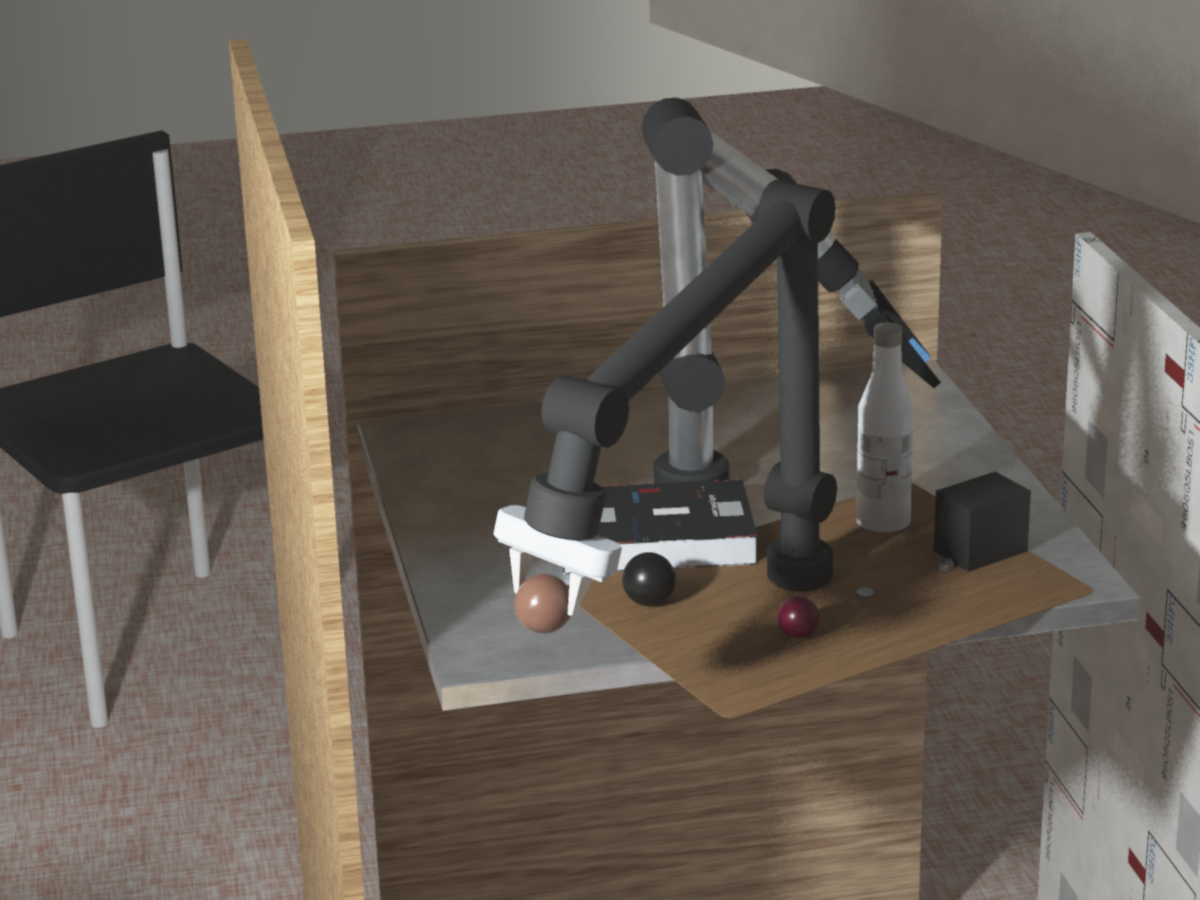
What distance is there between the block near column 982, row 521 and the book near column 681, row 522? 0.32 m.
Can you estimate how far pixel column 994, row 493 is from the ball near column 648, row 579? 0.39 m.
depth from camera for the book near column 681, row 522 2.80 m.
